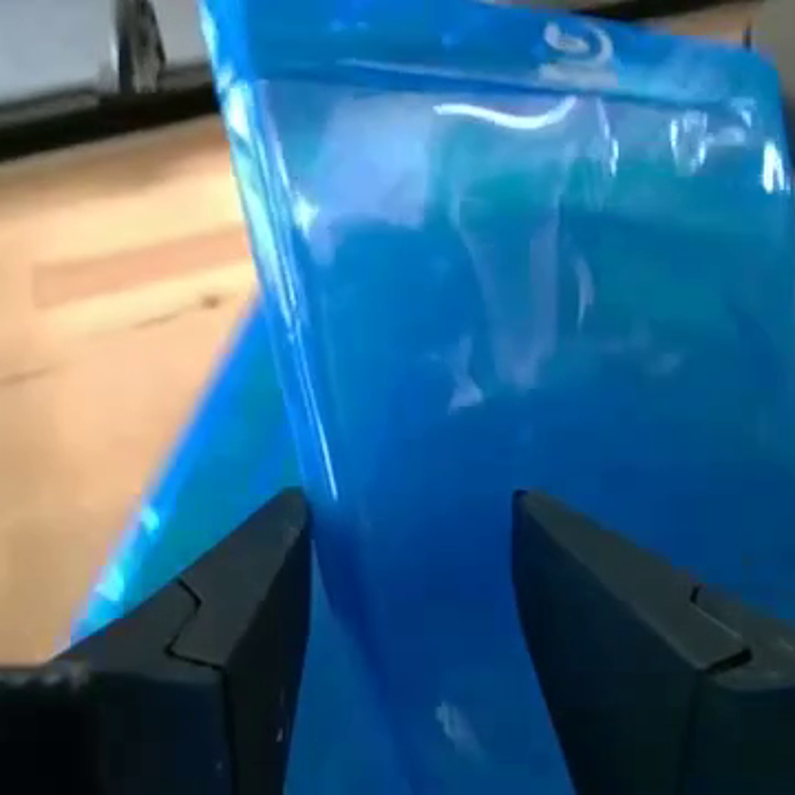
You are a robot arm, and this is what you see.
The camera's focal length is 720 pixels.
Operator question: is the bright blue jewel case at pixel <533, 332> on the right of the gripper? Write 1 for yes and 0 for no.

1

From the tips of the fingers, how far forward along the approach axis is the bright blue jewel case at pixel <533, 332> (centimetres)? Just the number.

3.0

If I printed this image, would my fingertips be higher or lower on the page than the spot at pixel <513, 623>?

higher

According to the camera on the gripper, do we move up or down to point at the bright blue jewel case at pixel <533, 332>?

up

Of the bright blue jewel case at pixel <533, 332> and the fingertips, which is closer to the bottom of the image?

the fingertips

